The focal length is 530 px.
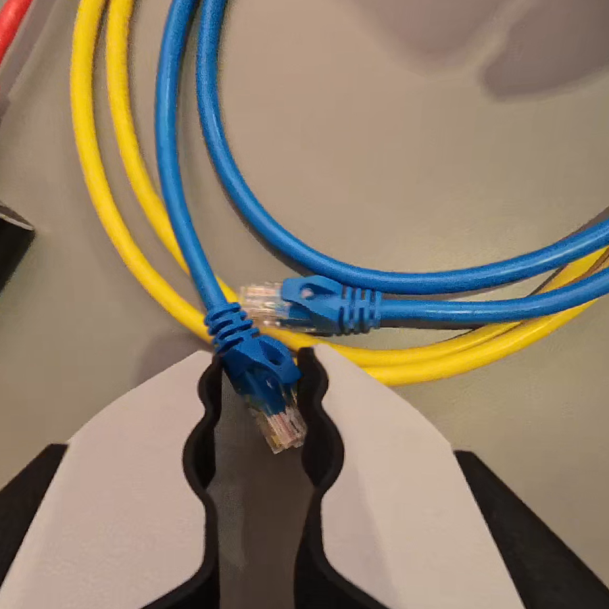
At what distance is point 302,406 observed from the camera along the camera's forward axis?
0.12 metres

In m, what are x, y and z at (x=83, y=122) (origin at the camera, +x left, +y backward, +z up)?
(0.067, -0.165, 0.052)

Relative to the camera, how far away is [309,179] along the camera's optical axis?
16.6 centimetres

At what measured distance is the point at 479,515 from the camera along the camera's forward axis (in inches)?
3.11

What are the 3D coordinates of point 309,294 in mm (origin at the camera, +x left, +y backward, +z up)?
(-1, -147, 1)

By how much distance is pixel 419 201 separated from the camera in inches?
6.43

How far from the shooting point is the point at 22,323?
0.17 m

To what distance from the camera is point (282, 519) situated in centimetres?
15.5

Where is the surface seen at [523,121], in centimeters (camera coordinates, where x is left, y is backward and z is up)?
(-6.0, -16.4, 4.8)

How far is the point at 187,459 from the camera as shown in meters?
0.09

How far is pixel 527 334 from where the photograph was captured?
14.3 centimetres

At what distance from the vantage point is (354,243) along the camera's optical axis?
163 mm
